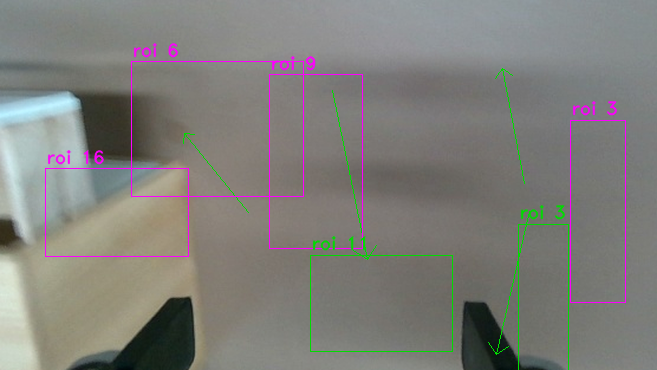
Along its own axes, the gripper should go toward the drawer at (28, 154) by 0.23 m left and 0.03 m up.
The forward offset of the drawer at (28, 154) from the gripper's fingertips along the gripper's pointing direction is 0.18 m.
